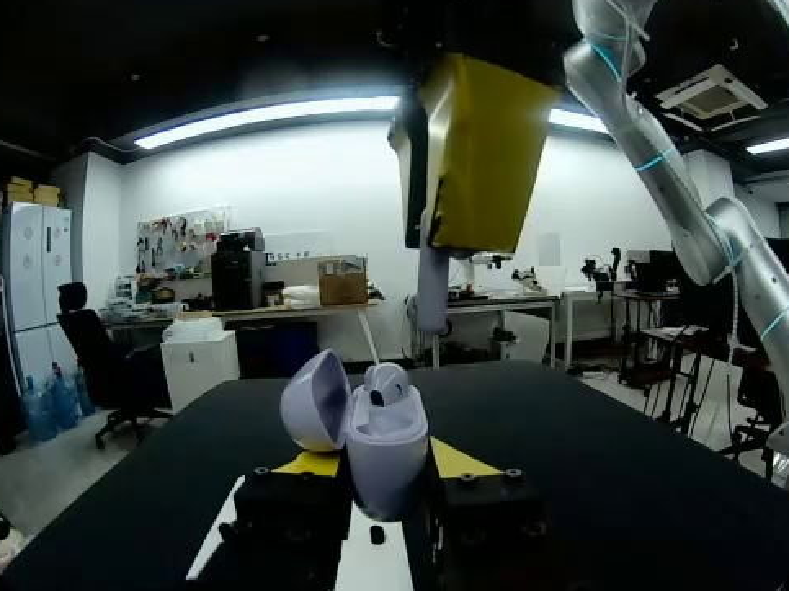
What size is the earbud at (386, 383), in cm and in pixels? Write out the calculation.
Actual size ≈ 1.4 cm
Edge pixels: (367, 389), (408, 377)
Size in pixels = √((408 − 367)² + (389 − 377)²) = 43 px
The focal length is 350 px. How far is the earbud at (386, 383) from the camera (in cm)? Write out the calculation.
Distance = focal length × actual size / size in pixels = 350 × 1.4 / 43 = 11.4 cm
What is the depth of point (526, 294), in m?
2.40
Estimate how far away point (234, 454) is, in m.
0.36
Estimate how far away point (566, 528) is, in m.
0.21
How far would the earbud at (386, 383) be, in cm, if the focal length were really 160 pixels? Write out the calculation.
Distance = focal length × actual size / size in pixels = 160 × 1.4 / 43 = 5.2 cm
